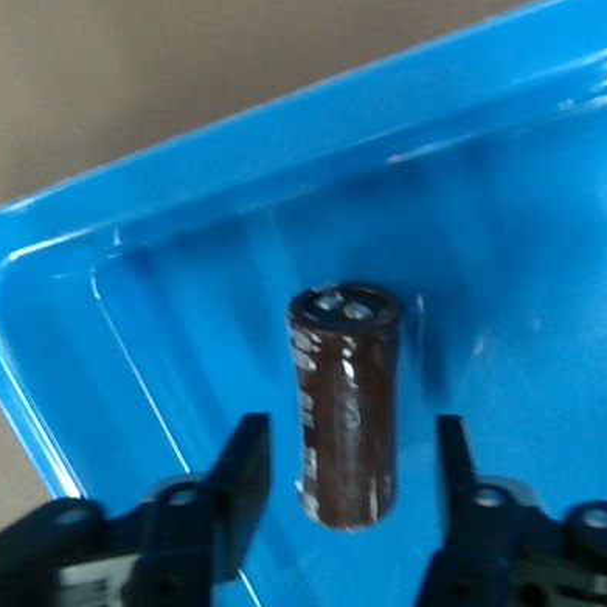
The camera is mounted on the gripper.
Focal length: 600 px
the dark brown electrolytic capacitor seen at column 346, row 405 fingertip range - 2.5 cm.
